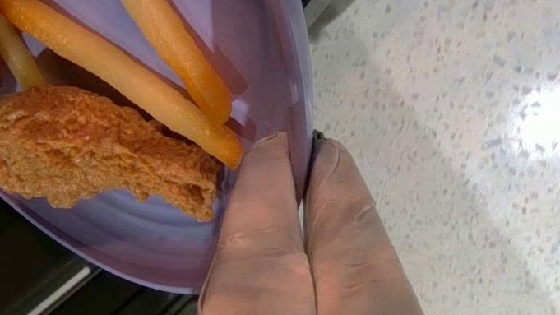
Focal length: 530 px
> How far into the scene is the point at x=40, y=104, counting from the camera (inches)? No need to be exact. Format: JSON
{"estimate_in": 7}
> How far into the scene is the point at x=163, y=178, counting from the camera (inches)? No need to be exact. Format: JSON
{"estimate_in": 6}
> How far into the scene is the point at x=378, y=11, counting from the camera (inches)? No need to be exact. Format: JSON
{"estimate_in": 9}
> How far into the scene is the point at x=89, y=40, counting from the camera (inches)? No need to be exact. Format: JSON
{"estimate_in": 6}
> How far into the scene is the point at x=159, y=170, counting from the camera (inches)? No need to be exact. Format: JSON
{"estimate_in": 6}
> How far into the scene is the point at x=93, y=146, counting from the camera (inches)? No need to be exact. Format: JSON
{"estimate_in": 6}
